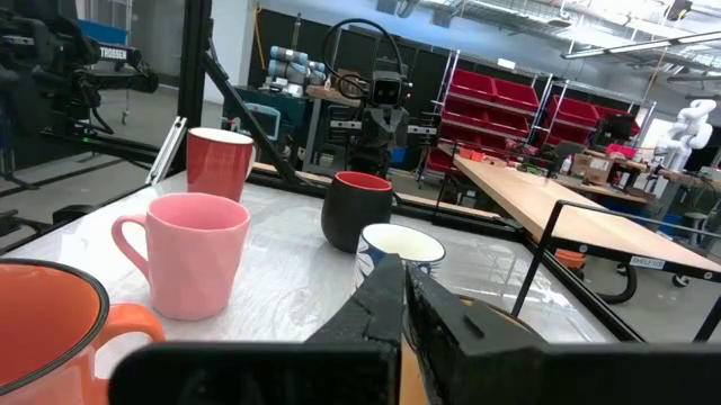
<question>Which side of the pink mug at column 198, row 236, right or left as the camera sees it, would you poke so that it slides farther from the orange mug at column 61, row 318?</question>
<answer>left</answer>
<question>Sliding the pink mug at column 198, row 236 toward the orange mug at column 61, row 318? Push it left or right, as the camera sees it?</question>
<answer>left</answer>
